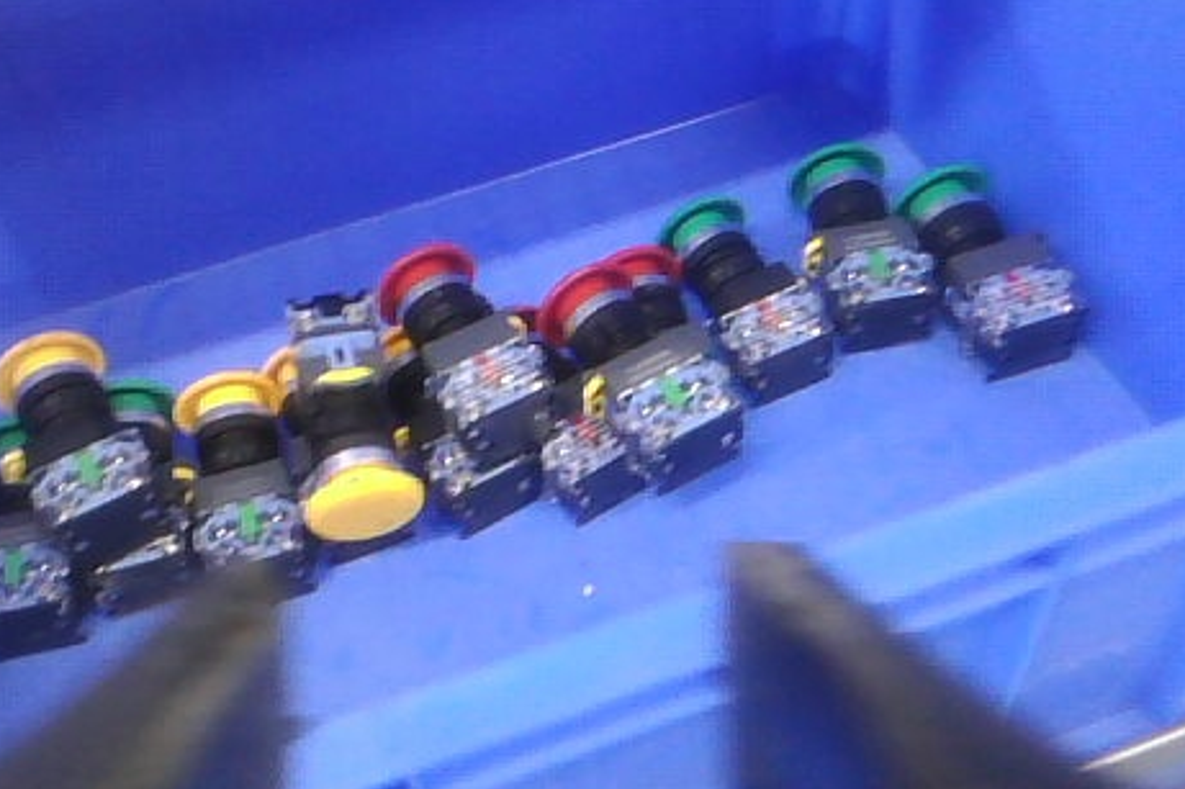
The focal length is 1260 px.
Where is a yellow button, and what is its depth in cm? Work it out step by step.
Pixel: (371, 499)
Opposite edges: (307, 502), (422, 502)
Apparent size = 422 - 307 = 115 px
True size ~ 3.6 cm
Depth = focal length * true size / apparent size = 1260 * 3.6 / 115 = 39.4 cm
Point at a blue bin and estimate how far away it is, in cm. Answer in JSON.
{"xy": [525, 19], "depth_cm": 49.4}
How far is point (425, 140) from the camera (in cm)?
52.0
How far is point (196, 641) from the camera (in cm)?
10.3
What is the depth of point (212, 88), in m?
0.471
